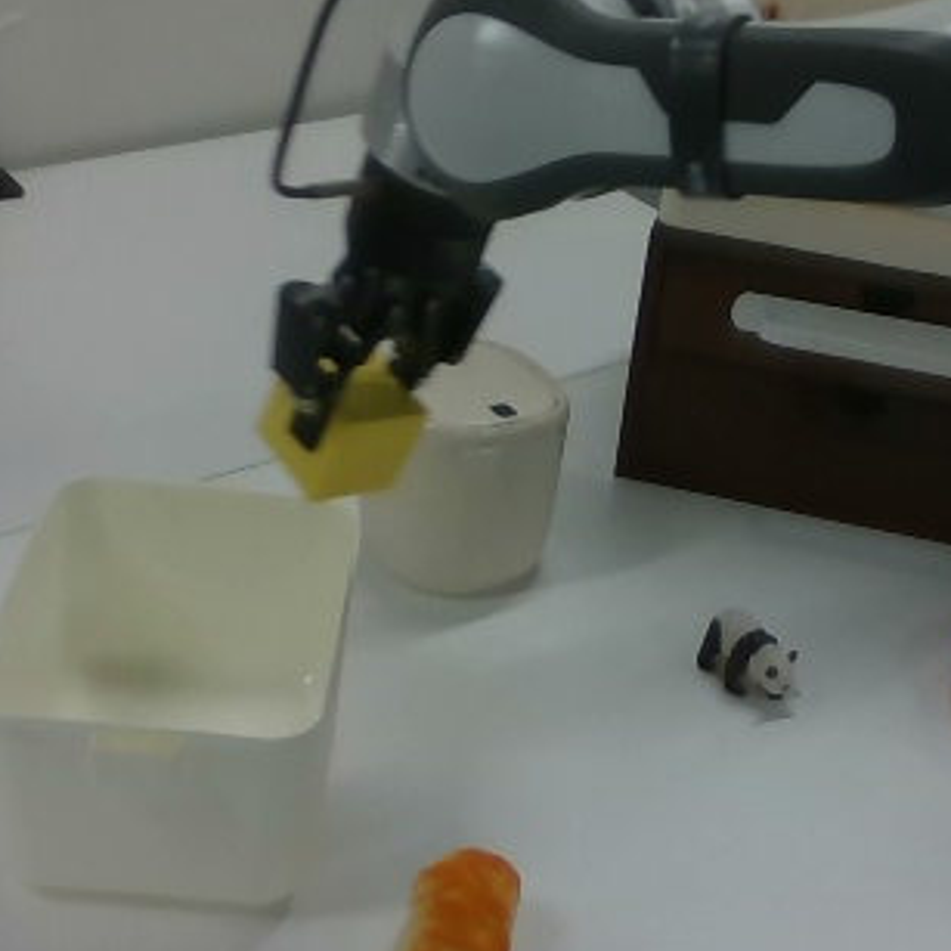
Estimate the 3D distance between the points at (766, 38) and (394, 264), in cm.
29.3
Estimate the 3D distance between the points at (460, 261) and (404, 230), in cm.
3.5
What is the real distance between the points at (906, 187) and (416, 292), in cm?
35.9
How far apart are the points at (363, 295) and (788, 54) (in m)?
0.328
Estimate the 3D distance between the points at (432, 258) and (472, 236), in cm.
2.3
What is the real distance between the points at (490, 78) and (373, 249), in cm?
20.9
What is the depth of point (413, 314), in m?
0.998
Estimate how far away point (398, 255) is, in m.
0.938
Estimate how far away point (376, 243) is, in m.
0.939
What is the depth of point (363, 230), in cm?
94.1
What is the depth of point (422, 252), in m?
0.935
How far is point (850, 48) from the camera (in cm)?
67.5
